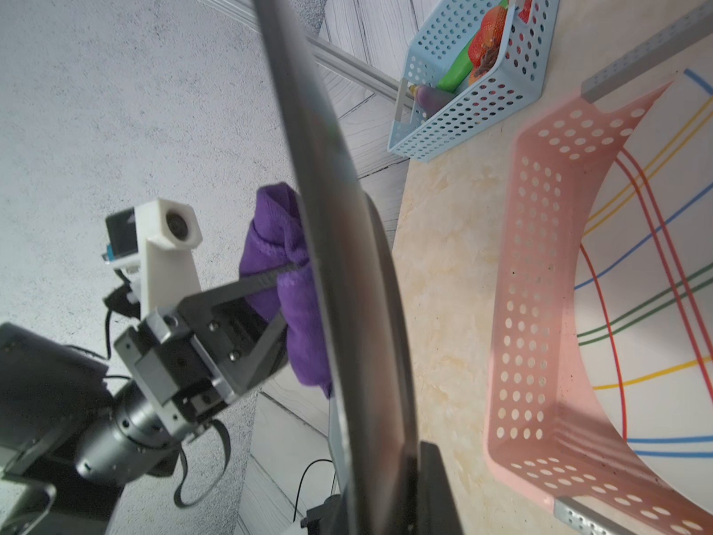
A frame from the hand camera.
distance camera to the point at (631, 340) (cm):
20.2
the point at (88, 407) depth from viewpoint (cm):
19.7
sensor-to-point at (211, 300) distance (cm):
19.0
